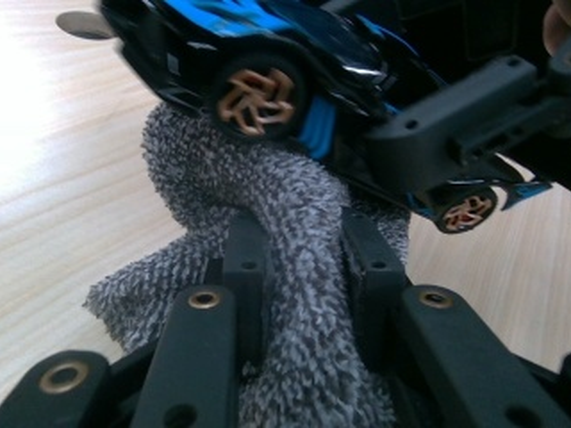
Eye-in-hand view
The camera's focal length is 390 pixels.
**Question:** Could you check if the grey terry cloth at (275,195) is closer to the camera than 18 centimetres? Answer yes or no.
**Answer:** Yes

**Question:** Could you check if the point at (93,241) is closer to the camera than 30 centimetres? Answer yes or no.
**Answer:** Yes

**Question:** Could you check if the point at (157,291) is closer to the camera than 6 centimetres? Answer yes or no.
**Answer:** No

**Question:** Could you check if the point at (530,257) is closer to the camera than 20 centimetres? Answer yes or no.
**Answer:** No

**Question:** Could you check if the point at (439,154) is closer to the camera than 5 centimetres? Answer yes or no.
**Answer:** No

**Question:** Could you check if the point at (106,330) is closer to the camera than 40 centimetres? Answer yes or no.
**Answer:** Yes

